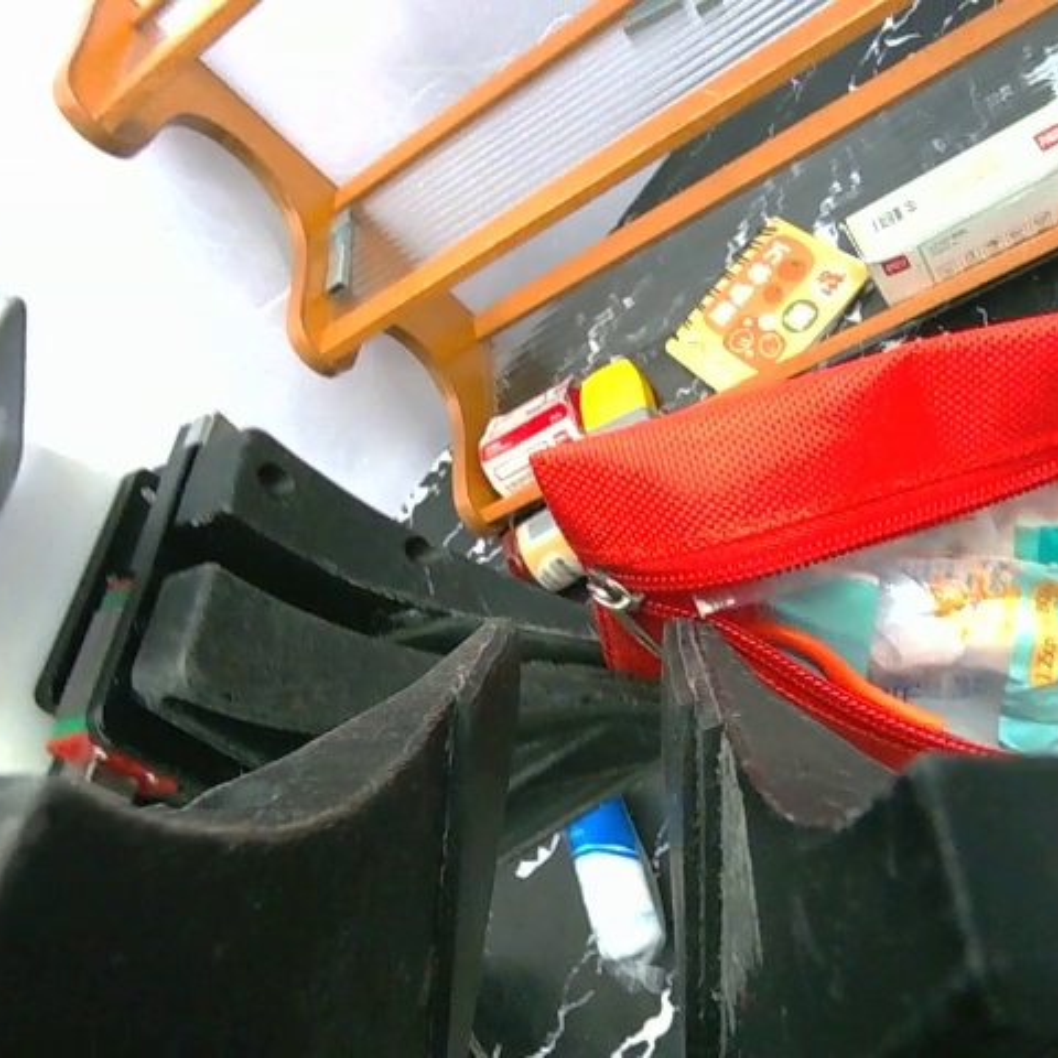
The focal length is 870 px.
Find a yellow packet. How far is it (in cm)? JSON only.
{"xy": [768, 309], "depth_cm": 50.3}
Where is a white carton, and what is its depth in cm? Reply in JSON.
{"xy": [966, 199], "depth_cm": 41.1}
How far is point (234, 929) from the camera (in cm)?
4.8
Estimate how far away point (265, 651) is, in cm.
13.8
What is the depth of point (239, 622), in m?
0.137
